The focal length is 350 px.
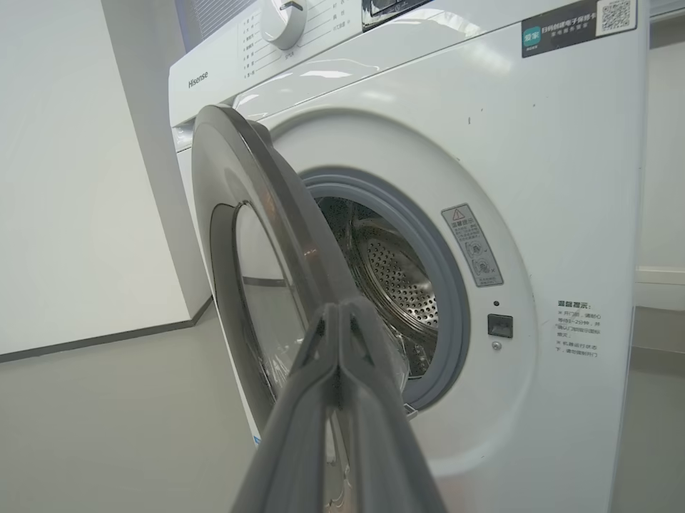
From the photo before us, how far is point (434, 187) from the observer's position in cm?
31.9

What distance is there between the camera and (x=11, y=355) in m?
1.38

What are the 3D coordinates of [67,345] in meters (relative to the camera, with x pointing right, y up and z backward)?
(-1.204, -0.390, -1.439)

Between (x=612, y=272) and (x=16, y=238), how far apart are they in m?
1.78

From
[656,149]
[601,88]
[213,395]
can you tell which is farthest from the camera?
[213,395]

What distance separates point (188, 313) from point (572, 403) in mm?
1529

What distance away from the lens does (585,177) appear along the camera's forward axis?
0.24 meters

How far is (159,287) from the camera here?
4.817 feet

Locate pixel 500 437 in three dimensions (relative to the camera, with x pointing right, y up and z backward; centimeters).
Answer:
(15.0, -17.2, -33.3)

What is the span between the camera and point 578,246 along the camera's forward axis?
0.826 feet

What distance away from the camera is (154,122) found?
1315 mm

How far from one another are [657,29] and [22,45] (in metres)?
1.82

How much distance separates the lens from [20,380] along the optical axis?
49.79 inches

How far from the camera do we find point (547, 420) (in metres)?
0.30

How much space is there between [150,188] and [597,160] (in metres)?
1.44

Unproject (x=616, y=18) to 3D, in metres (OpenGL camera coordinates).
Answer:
(0.158, 0.138, -0.199)

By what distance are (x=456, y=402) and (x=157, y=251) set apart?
1.38m

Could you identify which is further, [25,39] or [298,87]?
[25,39]

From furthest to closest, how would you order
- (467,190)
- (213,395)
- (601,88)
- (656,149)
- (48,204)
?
(48,204) → (213,395) → (656,149) → (467,190) → (601,88)

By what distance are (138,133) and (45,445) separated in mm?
1058

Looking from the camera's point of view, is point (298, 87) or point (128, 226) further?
point (128, 226)

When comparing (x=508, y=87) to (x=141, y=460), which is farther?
(x=141, y=460)

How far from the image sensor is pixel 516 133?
250mm
